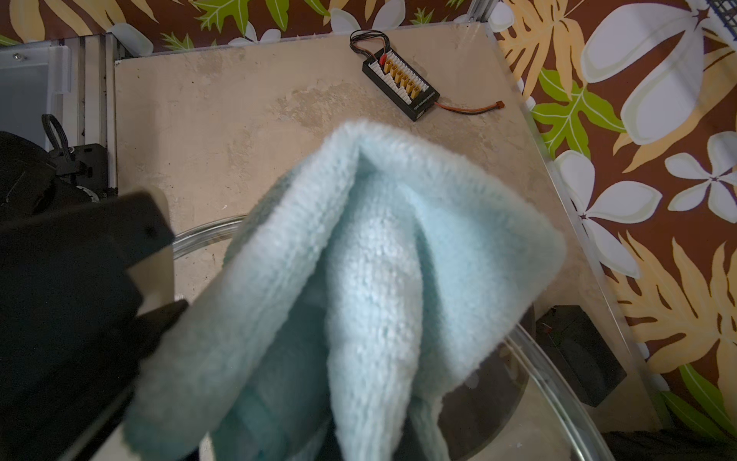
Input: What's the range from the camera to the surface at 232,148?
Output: It's roughly 42.3 cm from the lens.
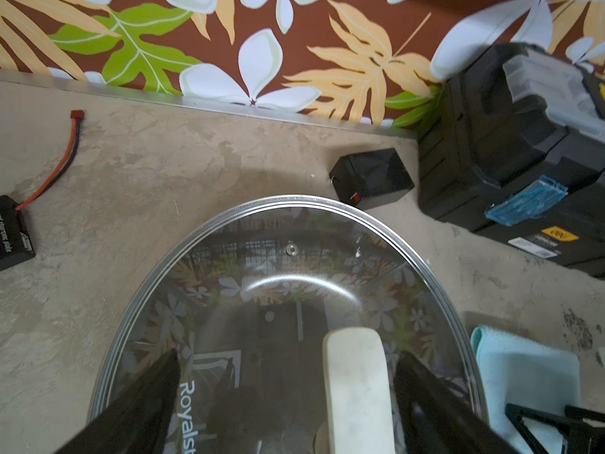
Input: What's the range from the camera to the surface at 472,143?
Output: It's roughly 34.2 cm from the lens.
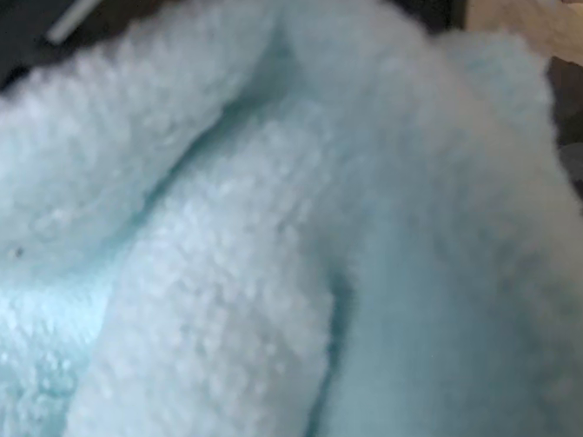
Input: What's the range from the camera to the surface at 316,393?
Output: It's roughly 7.5 cm from the lens.
